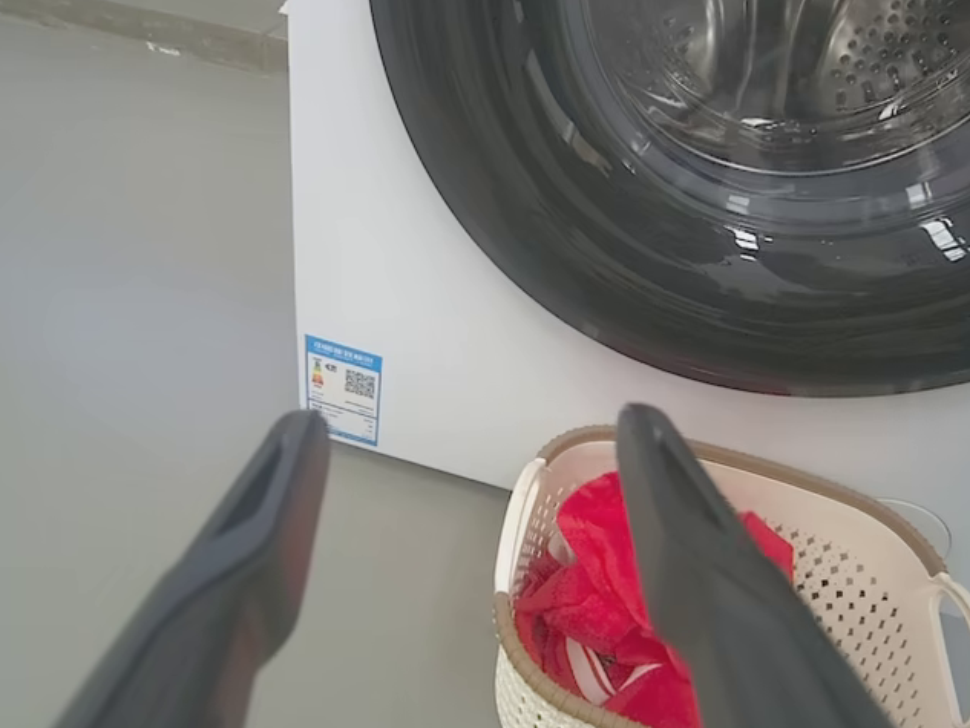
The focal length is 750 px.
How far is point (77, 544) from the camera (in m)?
0.56
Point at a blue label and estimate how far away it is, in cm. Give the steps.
Pixel: (342, 390)
Edge pixels: (306, 389), (380, 393)
Size in the image = sqrt((380 - 306)^2 + (393 - 389)^2) = 74 px
True size ≈ 6.5 cm
Depth = focal length * true size / size in the image = 750 * 6.5 / 74 = 65.9 cm
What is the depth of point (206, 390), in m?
0.69
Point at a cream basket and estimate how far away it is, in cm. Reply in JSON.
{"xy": [854, 600], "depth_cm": 59.4}
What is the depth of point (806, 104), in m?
0.46
